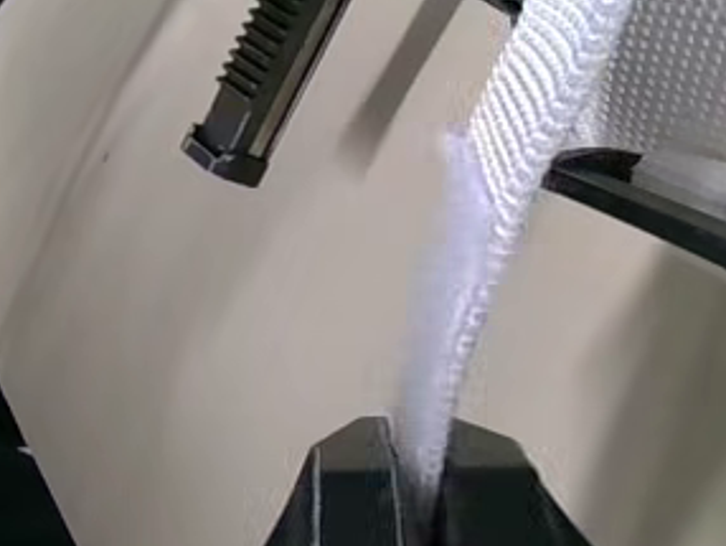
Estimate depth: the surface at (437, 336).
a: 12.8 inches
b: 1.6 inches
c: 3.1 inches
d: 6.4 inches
c

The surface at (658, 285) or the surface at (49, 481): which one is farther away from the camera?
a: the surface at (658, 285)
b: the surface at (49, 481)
b

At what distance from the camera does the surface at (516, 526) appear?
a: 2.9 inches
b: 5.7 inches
a

